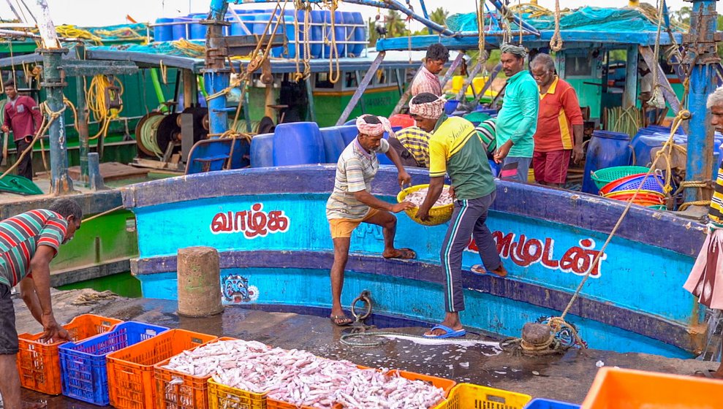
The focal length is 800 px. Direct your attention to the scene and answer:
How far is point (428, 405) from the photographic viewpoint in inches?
160

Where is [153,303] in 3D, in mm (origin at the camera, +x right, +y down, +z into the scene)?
(-1819, 868, 6977)

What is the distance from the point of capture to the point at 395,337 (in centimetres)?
579

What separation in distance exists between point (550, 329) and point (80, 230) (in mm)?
6199

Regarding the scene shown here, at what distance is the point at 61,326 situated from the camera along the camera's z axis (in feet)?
18.1

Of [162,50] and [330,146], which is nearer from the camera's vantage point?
[330,146]

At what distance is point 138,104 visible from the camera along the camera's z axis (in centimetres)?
1498

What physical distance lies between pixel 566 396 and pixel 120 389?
2706 millimetres

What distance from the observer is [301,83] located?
45.4 ft

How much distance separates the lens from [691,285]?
180 inches

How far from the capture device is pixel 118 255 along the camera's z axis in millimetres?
9820

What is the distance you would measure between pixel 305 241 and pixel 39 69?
18.9 ft

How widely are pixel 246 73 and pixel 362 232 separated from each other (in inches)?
119

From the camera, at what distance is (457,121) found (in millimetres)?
5652

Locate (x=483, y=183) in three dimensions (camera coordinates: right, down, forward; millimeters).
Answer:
(866, -148, 5645)

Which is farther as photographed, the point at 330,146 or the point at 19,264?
the point at 330,146

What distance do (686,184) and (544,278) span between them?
1.21m

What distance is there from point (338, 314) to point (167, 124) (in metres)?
7.03

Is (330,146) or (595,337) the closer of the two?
(595,337)

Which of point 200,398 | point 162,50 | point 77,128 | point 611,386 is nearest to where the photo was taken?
point 611,386

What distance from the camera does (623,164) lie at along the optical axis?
787cm

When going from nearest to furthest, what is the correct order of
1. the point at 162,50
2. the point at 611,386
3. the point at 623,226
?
the point at 611,386
the point at 623,226
the point at 162,50

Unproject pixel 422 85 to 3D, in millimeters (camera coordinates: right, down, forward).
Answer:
(538, -1041, 6977)
